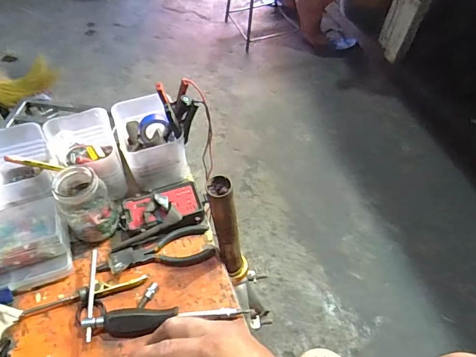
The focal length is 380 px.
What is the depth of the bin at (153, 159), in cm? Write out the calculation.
Opposite edges: (140, 96), (164, 186)
True span parallel to the image plane ≈ 13.9 cm
Span in the image = √((164 - 140)² + (186 - 96)²) = 93 px
Distance from the camera = focal length · true span / span in the image = 380 · 13.9 / 93 = 56.8 cm
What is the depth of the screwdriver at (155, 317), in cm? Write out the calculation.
Opposite edges: (80, 320), (236, 317)
True span parallel to the image plane ≈ 18.5 cm
Span in the image = √((236 - 80)² + (320 - 317)²) = 156 px
Distance from the camera = focal length · true span / span in the image = 380 · 18.5 / 156 = 45.1 cm
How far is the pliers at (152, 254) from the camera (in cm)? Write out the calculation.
Opposite edges: (104, 264), (203, 233)
True span parallel to the image plane ≈ 13.8 cm
Span in the image = √((203 - 104)² + (264 - 233)²) = 104 px
Distance from the camera = focal length · true span / span in the image = 380 · 13.8 / 104 = 50.4 cm
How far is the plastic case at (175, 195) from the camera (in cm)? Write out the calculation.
Opposite edges: (124, 217), (202, 202)
True span parallel to the image plane ≈ 11.2 cm
Span in the image = √((202 - 124)² + (217 - 202)²) = 79 px
Distance from the camera = focal length · true span / span in the image = 380 · 11.2 / 79 = 53.9 cm
